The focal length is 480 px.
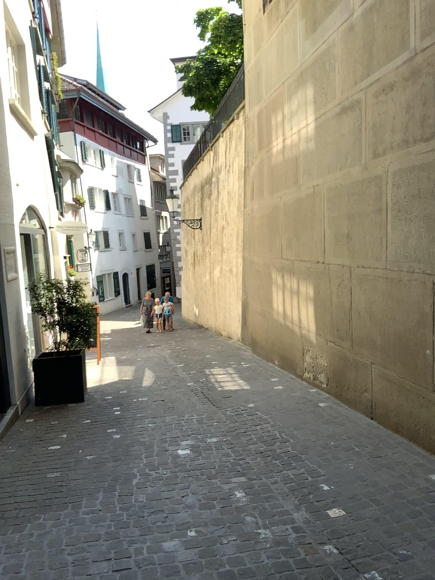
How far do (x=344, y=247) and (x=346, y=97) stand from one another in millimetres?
1477

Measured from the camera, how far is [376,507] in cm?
301

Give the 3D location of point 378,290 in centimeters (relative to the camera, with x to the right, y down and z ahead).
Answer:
(144, 2, 435)

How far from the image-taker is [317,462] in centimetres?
378

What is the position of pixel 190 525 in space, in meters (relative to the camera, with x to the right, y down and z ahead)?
(-0.17, 1.44, 2.93)

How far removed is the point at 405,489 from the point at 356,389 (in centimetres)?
176

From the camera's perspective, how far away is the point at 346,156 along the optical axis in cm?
484

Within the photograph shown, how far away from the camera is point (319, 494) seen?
128 inches

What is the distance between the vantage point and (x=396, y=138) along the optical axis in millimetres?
3920

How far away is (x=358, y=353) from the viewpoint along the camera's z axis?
4.83 m

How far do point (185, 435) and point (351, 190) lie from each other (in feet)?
9.40

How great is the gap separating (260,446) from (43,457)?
6.24ft

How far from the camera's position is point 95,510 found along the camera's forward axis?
3195mm

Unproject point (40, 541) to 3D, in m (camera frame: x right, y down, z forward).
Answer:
(-1.04, 1.49, 2.84)

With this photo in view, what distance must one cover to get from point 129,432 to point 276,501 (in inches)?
78.6

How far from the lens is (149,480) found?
142 inches

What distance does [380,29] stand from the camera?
162 inches
